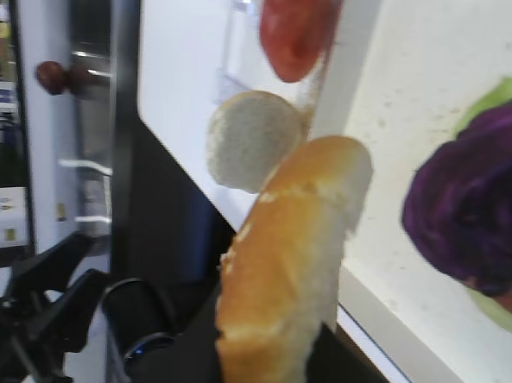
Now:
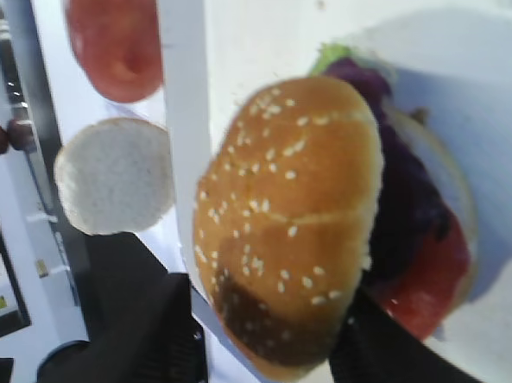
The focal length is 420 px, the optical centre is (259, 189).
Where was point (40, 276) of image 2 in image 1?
[56, 219]
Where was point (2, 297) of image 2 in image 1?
[12, 229]
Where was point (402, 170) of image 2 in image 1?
out of view
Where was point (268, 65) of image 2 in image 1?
[437, 79]
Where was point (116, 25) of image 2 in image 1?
[302, 16]
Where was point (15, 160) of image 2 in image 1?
[62, 103]
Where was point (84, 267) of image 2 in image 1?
[122, 221]
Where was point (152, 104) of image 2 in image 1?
[279, 86]
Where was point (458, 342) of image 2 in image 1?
out of view
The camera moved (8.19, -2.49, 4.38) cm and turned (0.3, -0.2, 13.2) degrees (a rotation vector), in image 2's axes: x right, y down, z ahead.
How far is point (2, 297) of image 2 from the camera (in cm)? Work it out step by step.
Same point in image 1: (12, 229)
Lens distortion: small
Without the rotation = (12, 229) rotated by (-0.3, 0.2, -13.2) degrees = (30, 286)
Shift in x = 30 - 2 = 28 px
Pixels from centre = 30 - 259 = -229 px
Depth = (focal length * move right - pixels from centre * move ahead) / shift = (420 * 8.19 - (-229) * 4.38) / 28 = (3439.8 - (-1003.02)) / 28 = 4442.82 / 28 = 158.7 cm
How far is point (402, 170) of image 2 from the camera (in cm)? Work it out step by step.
Same point in image 1: out of view, so can't triangulate
Depth ~ 11.3 cm
